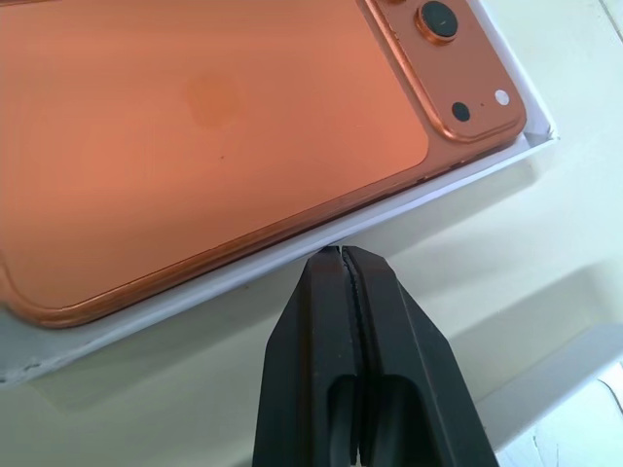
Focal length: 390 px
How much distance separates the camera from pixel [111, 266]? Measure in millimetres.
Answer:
It's about 80 millimetres away.
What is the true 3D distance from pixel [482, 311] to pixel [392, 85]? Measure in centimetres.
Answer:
Around 8.0 centimetres.
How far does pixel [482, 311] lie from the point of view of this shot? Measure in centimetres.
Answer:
It's about 12.9 centimetres away.
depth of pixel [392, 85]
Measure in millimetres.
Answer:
Estimated at 116 millimetres.
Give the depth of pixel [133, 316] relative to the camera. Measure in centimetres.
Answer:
Maybe 8.3 centimetres.
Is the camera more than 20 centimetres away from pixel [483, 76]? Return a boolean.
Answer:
false
